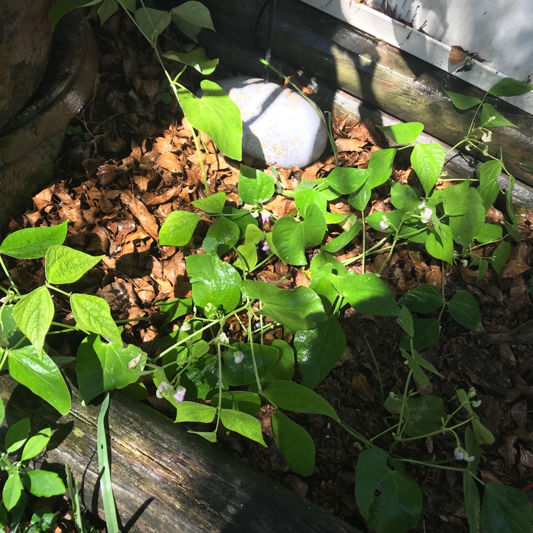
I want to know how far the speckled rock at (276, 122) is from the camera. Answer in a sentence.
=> I'd say 83.1 cm.
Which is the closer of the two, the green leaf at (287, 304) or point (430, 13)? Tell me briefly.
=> The green leaf at (287, 304), it seems.
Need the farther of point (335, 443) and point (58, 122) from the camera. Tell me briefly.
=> Point (58, 122), by depth.
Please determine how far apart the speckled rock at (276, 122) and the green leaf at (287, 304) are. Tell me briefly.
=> roughly 34.3 cm
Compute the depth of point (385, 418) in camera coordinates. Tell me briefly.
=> Close to 67.9 cm.
